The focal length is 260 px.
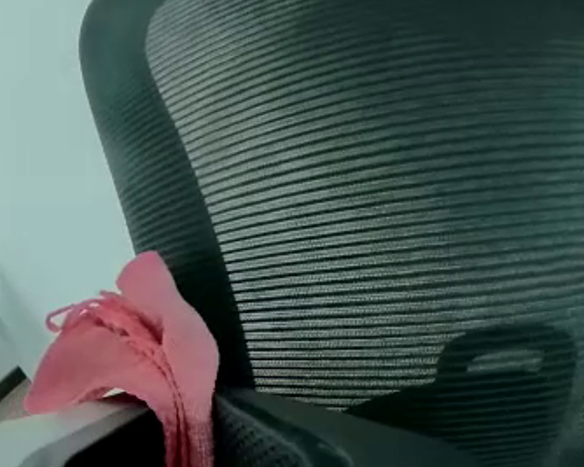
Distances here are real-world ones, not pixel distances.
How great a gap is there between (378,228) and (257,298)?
0.069 m

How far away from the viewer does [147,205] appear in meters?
0.135

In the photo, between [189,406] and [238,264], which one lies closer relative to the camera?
[189,406]

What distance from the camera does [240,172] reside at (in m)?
0.133

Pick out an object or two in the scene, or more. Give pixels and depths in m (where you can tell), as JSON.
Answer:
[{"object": "mesh", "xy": [425, 163]}, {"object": "cloth", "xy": [133, 359], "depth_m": 0.081}]

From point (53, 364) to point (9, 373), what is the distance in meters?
1.461

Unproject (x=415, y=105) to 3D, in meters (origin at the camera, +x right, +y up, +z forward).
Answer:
(0.056, 0.055, 0.114)

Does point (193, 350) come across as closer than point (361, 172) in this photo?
Yes

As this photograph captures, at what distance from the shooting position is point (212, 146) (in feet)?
0.431

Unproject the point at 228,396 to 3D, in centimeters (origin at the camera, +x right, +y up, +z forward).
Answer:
(-1.9, -5.7, 8.1)

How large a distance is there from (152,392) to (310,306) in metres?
0.086

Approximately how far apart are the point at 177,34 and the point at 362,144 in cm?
11.6

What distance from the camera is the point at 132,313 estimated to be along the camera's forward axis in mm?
88

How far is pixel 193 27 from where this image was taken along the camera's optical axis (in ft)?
0.398

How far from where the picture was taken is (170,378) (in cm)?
7.6

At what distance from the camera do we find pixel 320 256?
0.439ft

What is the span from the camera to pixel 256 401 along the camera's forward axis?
0.079 metres
